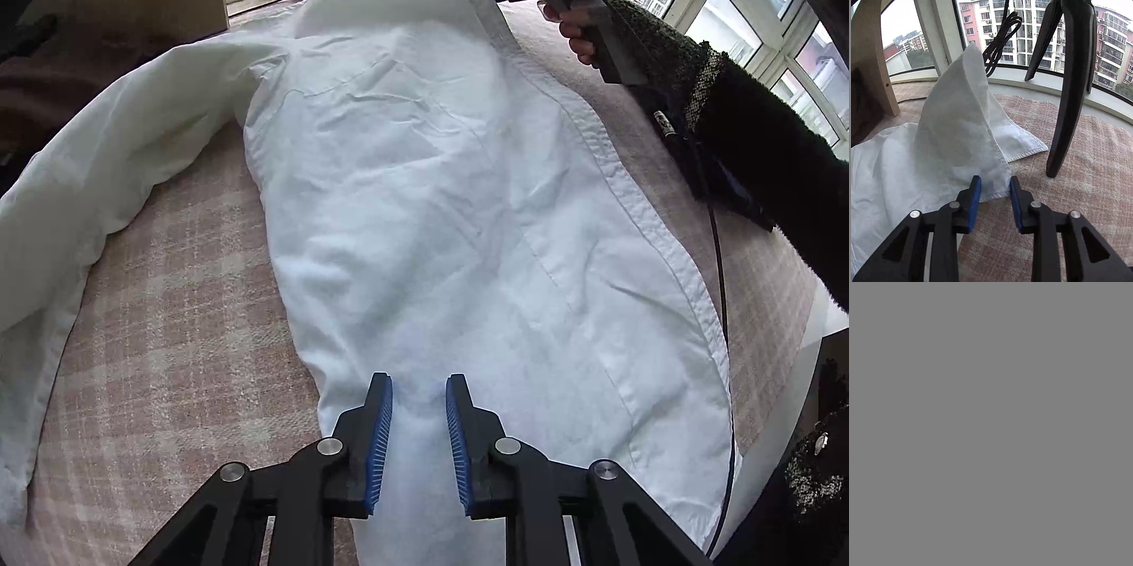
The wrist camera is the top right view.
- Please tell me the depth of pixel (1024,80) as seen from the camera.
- 21.0 cm
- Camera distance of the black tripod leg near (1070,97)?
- 8.1 cm
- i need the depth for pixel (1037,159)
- 14.0 cm
